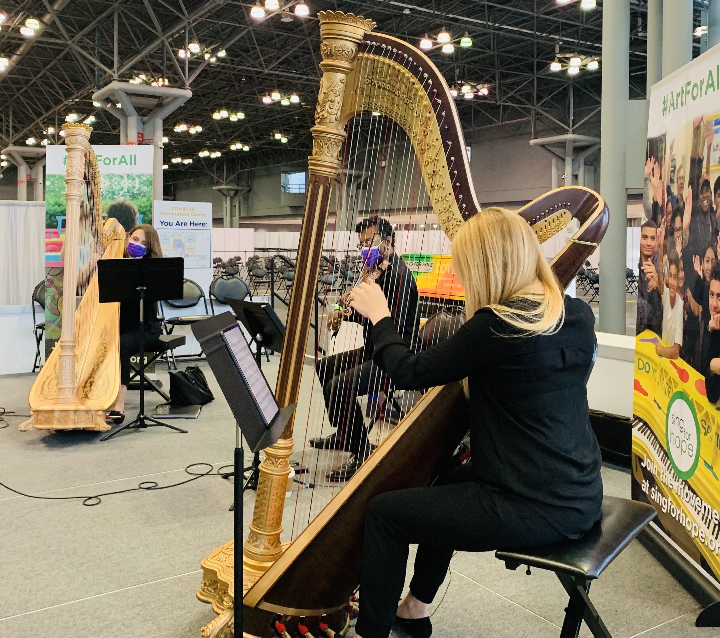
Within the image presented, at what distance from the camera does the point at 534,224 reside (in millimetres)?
1873

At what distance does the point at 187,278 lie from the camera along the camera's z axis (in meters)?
6.81

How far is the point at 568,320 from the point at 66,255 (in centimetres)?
309

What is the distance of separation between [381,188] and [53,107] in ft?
56.5

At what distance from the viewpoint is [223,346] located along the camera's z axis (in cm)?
146

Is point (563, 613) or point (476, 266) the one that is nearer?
point (476, 266)

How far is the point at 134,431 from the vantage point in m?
4.27

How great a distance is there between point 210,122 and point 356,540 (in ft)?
62.2

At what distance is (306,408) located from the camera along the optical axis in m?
4.81

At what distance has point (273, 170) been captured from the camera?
24250 millimetres

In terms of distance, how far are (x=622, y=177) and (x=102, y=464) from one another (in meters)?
4.86

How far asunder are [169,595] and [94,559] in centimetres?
42

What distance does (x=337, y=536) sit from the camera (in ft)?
5.59

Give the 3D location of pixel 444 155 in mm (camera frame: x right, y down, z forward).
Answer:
(209, -403, 1716)

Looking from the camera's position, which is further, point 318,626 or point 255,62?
point 255,62

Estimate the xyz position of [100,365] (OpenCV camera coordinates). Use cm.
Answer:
(-160, 29, 429)

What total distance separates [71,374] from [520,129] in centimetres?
1503

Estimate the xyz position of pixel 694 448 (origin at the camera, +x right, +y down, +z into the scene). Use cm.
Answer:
(104, 40, 217)

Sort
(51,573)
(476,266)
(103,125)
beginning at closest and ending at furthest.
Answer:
(476,266) < (51,573) < (103,125)

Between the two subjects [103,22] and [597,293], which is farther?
[597,293]

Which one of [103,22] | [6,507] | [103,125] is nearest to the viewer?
[6,507]

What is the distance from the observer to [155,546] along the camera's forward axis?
260 centimetres

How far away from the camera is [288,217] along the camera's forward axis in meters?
24.1
